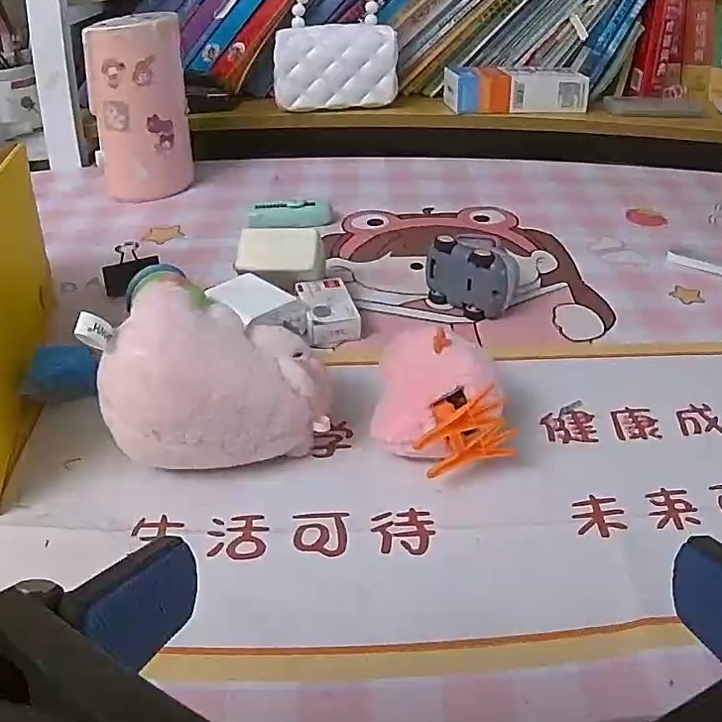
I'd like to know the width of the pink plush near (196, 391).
73 millimetres.
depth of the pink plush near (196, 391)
315 millimetres.
